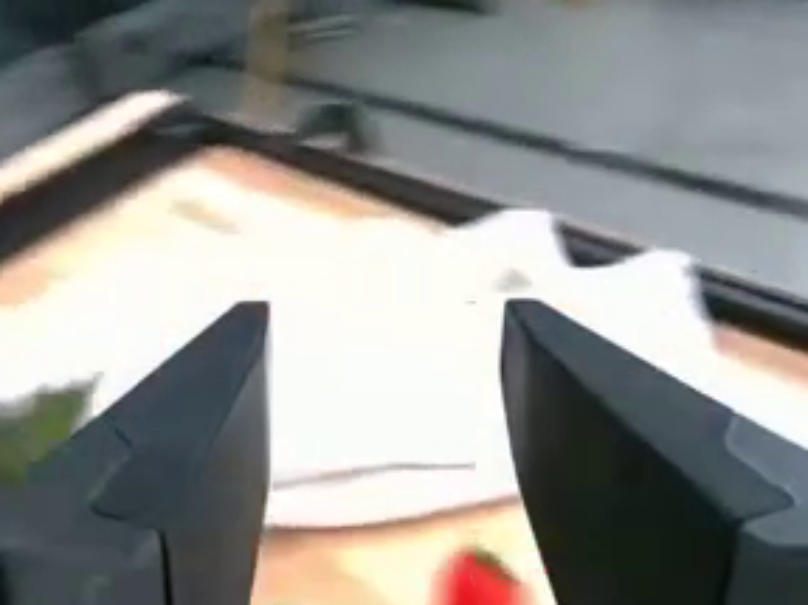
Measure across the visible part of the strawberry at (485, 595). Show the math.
Real span ≈ 3.2 cm
Endpoints: (437, 595), (519, 595)
Span in pixels = 519 - 437 = 82 px
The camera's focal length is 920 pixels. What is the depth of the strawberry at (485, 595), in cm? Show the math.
Distance = focal length · real span / span in pixels = 920 · 3.2 / 82 = 35.9 cm
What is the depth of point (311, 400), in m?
0.466
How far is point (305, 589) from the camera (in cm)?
40.7
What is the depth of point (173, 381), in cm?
8.2
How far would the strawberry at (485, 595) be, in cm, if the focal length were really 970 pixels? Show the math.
Distance = focal length · real span / span in pixels = 970 · 3.2 / 82 = 37.9 cm
